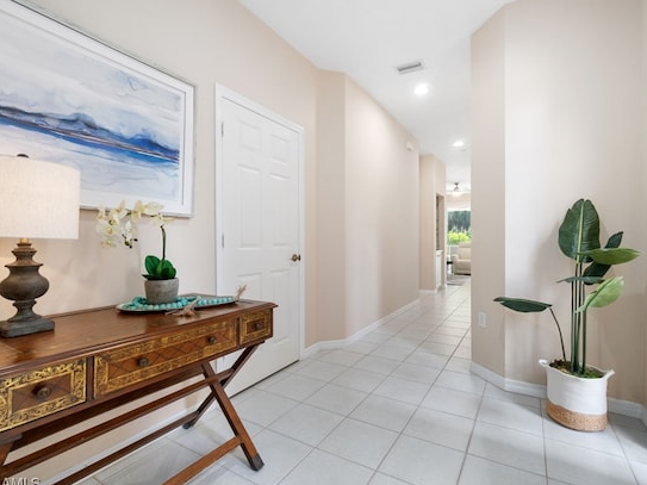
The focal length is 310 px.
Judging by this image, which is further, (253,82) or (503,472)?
(253,82)

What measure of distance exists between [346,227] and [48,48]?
250 cm

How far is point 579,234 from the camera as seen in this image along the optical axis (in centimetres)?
189

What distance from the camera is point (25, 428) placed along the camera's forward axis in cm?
92

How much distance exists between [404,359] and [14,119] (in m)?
3.11

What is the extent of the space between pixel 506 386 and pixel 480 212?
1.38 m

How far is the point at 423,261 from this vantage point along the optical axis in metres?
6.54

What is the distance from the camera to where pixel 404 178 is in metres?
4.98

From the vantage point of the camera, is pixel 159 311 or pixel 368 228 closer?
pixel 159 311

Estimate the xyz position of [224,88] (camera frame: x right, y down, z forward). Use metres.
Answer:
(-0.70, -1.11, 2.30)

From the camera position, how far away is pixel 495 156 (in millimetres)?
2395

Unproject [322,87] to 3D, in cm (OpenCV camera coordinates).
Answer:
(0, -166, 336)

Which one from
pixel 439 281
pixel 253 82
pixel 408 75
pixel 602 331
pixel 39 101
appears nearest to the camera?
pixel 39 101

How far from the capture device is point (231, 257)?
7.83 feet

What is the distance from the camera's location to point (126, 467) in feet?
5.37

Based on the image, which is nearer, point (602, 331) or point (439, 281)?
point (602, 331)

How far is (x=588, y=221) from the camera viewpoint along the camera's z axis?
74.2 inches

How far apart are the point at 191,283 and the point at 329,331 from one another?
1689mm

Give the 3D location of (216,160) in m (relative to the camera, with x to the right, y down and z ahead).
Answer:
(-0.75, -0.58, 2.24)

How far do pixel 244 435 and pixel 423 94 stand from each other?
156 inches

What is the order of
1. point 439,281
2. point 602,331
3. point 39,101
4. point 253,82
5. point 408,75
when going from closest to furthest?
point 39,101, point 602,331, point 253,82, point 408,75, point 439,281

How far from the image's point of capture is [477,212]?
258 centimetres

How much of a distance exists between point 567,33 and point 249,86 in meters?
2.34
